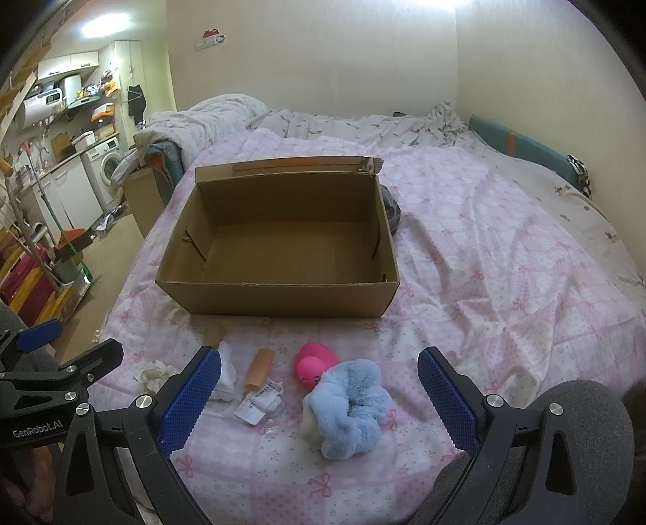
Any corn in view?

no

